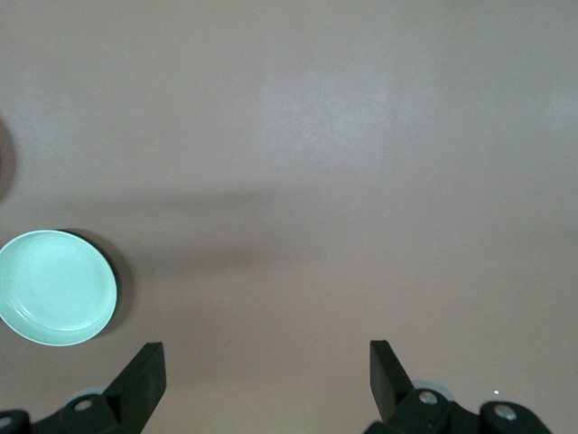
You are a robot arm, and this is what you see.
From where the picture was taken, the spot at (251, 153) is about 55.0cm away.
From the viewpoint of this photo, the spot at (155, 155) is 54.6cm away.
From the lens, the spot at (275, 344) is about 61.6cm away.
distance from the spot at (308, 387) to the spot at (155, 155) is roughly 48.3cm
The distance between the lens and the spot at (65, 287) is 57.7cm.
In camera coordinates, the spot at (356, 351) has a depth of 62.2cm.
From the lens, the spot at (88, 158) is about 54.4cm away.
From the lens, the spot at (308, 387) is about 63.4cm away.
